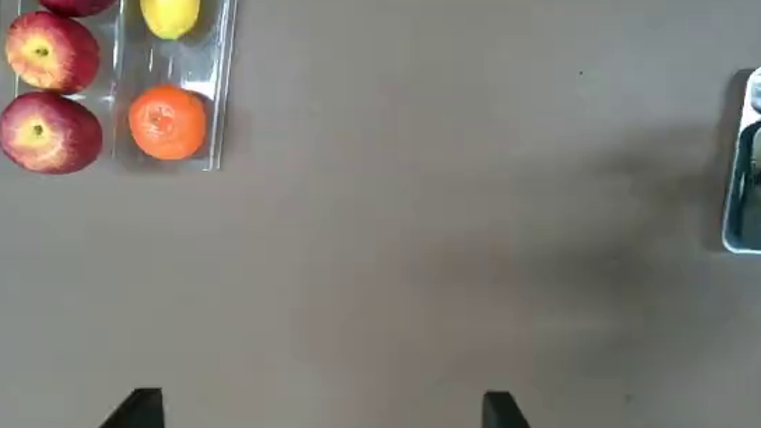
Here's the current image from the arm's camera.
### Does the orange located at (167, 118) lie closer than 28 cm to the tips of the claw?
No.

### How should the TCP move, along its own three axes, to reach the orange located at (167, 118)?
18.1 cm to the left / 10.5 cm up / 38.4 cm forward.

